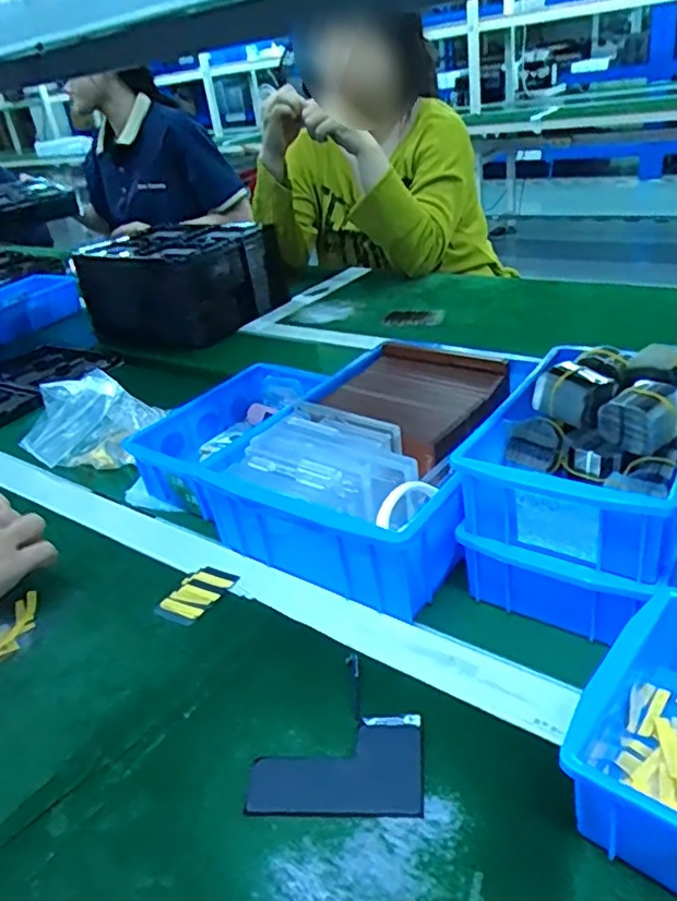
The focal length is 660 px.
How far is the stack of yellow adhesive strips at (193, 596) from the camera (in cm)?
51.7
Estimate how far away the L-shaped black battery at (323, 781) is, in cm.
37.5
